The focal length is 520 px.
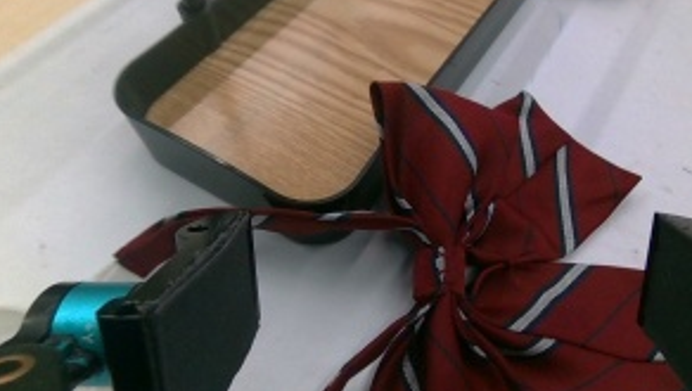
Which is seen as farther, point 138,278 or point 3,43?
point 3,43

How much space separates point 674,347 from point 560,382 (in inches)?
2.98

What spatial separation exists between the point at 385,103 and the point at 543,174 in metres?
0.071

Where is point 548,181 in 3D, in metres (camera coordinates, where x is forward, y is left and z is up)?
(0.192, -0.078, 0.006)

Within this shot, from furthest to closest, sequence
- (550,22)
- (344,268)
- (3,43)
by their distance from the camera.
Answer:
1. (3,43)
2. (550,22)
3. (344,268)

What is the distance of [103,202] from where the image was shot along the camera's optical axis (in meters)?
0.202

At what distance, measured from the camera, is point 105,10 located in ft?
0.857

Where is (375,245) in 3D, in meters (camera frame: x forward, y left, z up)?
(0.187, -0.011, -0.018)

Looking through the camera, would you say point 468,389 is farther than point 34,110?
No

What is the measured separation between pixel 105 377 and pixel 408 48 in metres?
0.190

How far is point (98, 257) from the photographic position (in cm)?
18.9

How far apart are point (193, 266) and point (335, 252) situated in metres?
0.109

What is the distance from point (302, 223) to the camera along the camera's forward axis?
16.7 centimetres

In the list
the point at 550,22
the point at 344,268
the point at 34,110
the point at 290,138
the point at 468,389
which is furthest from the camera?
the point at 550,22

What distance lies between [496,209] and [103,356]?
0.444 ft

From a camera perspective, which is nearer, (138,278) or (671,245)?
(671,245)

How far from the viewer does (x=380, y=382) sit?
0.501 feet

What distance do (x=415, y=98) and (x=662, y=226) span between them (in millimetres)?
98

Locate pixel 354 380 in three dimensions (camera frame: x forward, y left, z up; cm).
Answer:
(16.2, -0.3, -5.9)

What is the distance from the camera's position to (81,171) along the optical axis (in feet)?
0.688

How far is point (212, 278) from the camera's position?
0.084 meters

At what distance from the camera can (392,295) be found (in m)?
0.176

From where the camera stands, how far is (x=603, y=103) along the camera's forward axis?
0.724 feet
